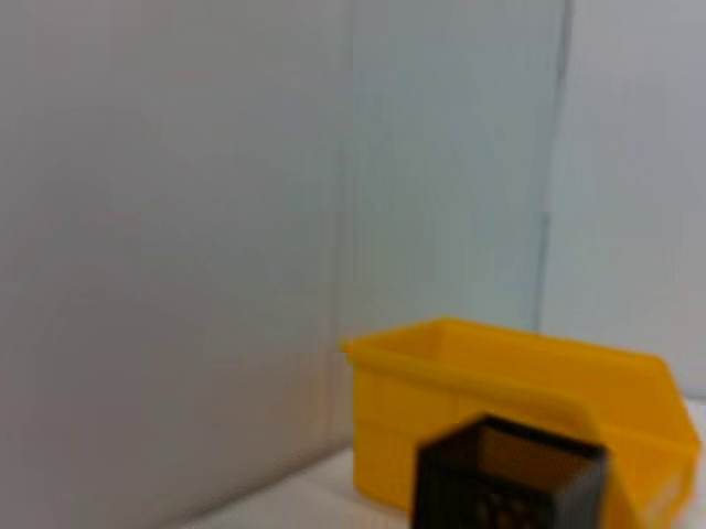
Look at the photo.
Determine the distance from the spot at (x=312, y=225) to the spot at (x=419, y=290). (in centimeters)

17.2 cm

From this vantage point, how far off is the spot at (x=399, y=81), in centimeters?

58.6 cm

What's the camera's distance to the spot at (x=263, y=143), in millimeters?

477 mm

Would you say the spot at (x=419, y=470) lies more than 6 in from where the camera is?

Yes

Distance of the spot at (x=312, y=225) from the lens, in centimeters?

52.9 cm

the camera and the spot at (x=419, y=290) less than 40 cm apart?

No

